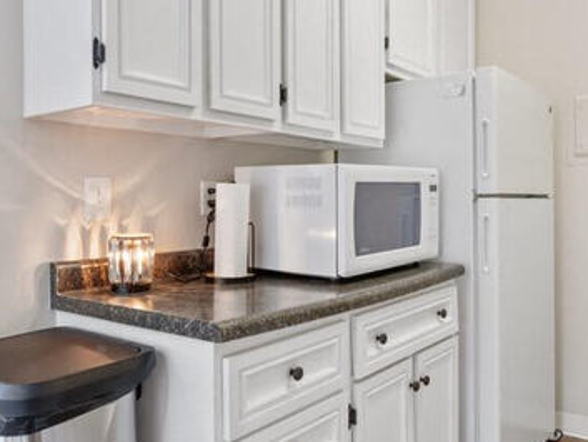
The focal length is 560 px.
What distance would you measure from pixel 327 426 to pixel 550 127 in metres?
1.78

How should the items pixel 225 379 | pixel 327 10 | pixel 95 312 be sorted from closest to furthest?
pixel 225 379
pixel 95 312
pixel 327 10

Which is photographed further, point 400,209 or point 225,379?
point 400,209

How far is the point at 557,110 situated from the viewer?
2.64m

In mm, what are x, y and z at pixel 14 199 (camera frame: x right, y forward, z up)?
(-699, 1501, 59)

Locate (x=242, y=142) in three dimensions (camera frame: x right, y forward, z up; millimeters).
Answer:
(-185, 2094, 292)

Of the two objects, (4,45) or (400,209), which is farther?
(400,209)

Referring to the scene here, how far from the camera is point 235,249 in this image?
1690 millimetres

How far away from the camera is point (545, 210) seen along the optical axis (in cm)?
243

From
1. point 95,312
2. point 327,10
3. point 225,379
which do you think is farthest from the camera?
point 327,10

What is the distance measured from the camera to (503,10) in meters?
2.79

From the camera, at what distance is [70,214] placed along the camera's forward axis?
1.61 meters

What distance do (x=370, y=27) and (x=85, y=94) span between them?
3.80 feet

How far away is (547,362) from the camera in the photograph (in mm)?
2463

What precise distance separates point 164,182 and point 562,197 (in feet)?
6.29

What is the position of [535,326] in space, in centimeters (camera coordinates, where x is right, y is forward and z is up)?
(104, 235, -45)

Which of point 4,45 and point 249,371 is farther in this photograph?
point 4,45

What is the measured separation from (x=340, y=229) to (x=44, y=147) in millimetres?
832

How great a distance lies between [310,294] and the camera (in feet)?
5.00

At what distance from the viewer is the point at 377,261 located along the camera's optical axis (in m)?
1.78

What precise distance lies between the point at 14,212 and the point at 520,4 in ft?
8.19

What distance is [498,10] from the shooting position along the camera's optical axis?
2.81 metres

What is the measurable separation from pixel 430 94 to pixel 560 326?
1.38m
